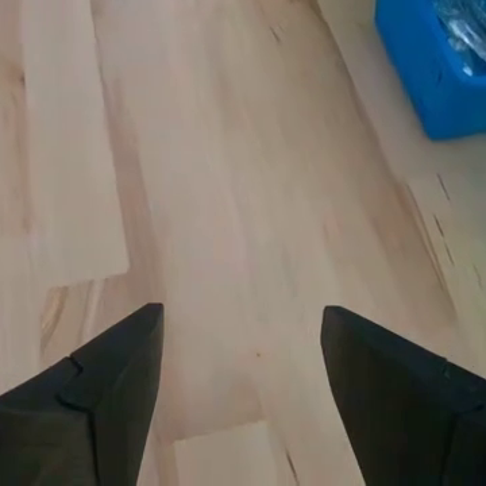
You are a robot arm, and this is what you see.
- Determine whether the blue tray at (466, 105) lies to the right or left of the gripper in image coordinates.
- right
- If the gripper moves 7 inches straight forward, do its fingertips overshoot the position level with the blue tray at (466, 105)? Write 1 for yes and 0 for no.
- 1
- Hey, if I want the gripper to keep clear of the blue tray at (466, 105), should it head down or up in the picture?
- down
